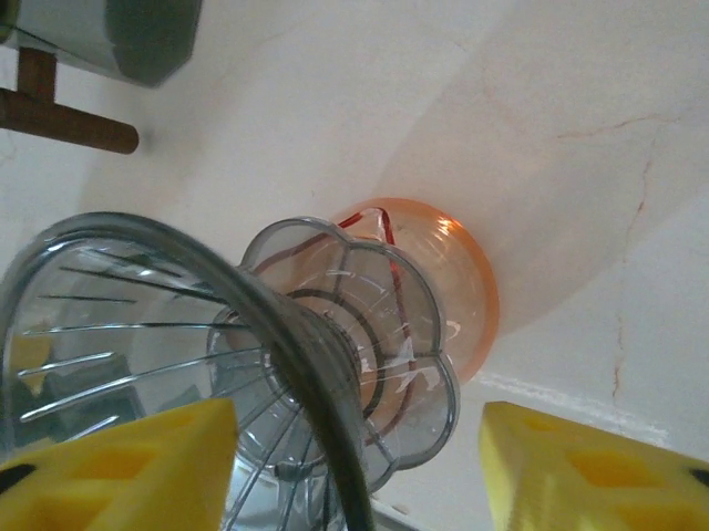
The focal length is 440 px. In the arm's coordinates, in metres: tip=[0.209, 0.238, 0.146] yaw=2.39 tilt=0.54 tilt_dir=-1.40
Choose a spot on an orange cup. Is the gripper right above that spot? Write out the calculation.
Orange cup: pixel (454, 277)
Going straight down, the gripper lands at: (475, 298)
Error right in the image: about -0.011 m
Error up in the image: about 0.009 m
Image right, in the arm's axes = (cos(yaw), sin(yaw)) = (cos(2.39), sin(2.39)) = (-0.731, 0.683)
Image up, in the arm's axes = (-sin(yaw), cos(yaw)) = (-0.683, -0.731)
Move = error right * image right + error up * image up = -0.011 * (-0.731, 0.683) + 0.009 * (-0.683, -0.731) = (0.002, -0.014) m
Target = tip + move = (0.209, 0.238) + (0.002, -0.014) = (0.211, 0.224) m
Length of the move = sqrt(0.002^2 + (-0.014)^2) = 0.014 m
Lined up (within 0.02 m)? 0.014 < 0.02, so yes
